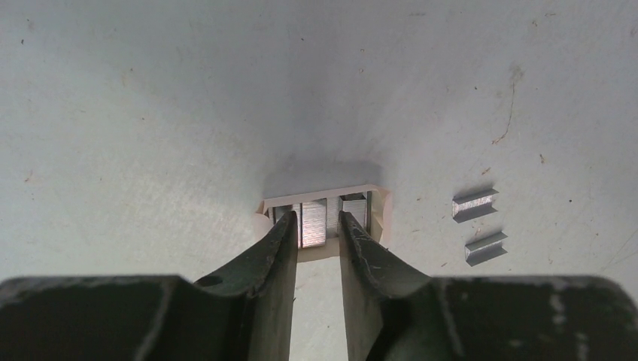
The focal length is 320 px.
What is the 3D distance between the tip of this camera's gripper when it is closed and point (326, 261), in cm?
3.9

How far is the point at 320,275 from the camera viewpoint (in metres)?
0.18

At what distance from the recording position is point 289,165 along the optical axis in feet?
0.50

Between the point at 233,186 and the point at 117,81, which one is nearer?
the point at 117,81

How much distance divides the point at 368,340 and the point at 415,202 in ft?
0.41

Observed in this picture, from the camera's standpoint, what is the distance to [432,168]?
0.564 feet

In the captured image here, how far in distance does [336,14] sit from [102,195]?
0.413ft

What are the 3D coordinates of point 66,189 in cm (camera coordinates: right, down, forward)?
(-10.7, 0.3, 13.4)

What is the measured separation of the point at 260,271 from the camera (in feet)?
0.27

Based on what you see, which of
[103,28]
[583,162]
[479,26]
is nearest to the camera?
[103,28]

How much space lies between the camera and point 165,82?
0.420 feet

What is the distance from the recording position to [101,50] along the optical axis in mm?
119

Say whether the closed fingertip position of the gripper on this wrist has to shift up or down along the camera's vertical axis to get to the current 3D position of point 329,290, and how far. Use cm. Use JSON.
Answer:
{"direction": "down", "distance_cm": 4.5}

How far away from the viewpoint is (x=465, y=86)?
0.521 ft

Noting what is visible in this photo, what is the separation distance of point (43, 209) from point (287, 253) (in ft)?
0.36

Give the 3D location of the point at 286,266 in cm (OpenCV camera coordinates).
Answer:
(-1.1, 2.7, 10.2)

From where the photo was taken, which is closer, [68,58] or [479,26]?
[68,58]

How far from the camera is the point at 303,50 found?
13.5cm

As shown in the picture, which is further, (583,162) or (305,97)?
(583,162)

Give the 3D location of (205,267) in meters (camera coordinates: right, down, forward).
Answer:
(-0.058, 0.043, 0.163)

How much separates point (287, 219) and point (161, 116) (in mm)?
67

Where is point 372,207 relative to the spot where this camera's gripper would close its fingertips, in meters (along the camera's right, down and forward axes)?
(0.028, -0.005, 0.014)

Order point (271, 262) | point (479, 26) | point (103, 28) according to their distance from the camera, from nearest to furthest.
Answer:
point (271, 262), point (103, 28), point (479, 26)

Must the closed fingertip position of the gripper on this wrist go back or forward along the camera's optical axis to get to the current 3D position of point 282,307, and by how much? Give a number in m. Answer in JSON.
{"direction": "back", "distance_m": 0.058}

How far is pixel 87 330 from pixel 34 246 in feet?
0.49

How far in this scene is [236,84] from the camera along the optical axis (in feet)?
0.44

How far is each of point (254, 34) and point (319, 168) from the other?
0.213ft
